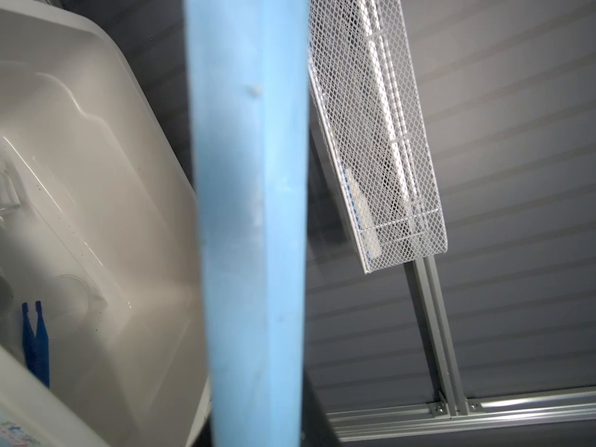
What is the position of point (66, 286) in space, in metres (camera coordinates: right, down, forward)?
(-0.283, 0.072, 0.275)

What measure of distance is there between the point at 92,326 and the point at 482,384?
69.2 cm

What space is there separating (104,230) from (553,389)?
32.48 inches

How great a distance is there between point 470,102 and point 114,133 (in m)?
0.50

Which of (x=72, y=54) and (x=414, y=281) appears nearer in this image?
(x=72, y=54)

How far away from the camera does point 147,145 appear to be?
282mm

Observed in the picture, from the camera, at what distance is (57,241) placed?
276 mm

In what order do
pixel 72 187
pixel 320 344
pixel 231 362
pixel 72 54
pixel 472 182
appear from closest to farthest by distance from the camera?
pixel 231 362 < pixel 72 54 < pixel 72 187 < pixel 472 182 < pixel 320 344

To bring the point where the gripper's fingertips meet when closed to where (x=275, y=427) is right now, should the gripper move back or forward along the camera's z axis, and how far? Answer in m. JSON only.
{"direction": "back", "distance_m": 0.040}

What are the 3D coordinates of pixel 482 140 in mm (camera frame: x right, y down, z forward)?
(280, -121, 420)

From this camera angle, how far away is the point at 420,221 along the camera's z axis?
13.10 inches

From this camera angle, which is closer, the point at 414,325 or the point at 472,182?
the point at 472,182

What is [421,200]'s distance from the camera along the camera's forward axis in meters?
0.33

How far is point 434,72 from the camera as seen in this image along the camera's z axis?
39.7 cm

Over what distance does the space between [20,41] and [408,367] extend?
71.1 cm

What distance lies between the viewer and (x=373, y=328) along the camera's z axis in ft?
1.75

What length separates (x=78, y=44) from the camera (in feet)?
0.67

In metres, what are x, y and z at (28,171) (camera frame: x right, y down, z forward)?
(-0.324, -0.059, 0.262)

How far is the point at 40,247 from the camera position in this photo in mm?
257

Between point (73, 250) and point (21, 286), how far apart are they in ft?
0.22

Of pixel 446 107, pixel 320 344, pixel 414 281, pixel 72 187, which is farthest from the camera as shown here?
pixel 320 344

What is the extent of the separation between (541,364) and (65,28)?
820mm

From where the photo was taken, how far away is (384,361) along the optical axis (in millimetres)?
553

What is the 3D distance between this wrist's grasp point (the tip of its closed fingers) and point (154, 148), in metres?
0.28

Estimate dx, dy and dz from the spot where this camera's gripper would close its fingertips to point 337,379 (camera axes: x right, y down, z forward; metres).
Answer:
(0.096, 0.274, 0.481)

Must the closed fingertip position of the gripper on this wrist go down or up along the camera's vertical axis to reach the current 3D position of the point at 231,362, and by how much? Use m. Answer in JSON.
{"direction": "up", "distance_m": 0.021}

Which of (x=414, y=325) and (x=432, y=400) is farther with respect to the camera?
(x=432, y=400)
